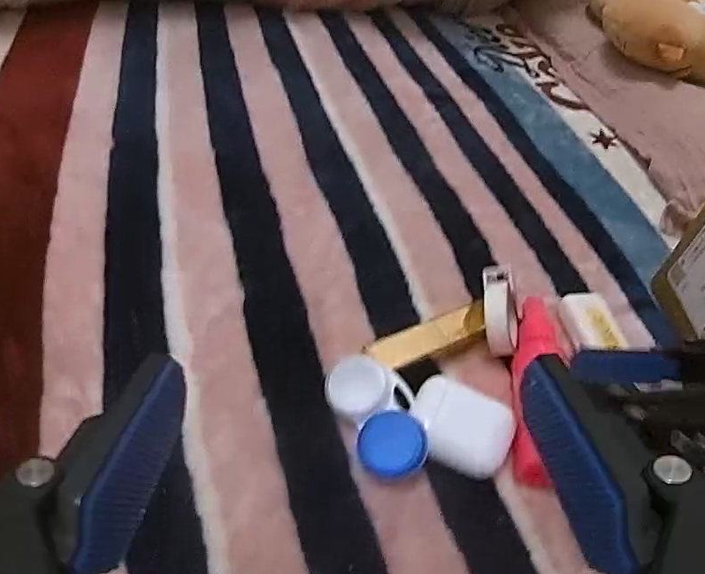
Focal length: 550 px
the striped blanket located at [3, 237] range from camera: 25.4 cm
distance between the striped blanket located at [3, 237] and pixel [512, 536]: 30.0 cm
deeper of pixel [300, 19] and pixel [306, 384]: pixel [300, 19]
